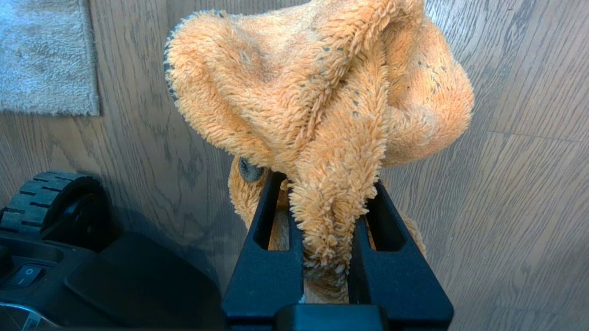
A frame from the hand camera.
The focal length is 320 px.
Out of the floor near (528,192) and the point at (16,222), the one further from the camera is the floor near (528,192).
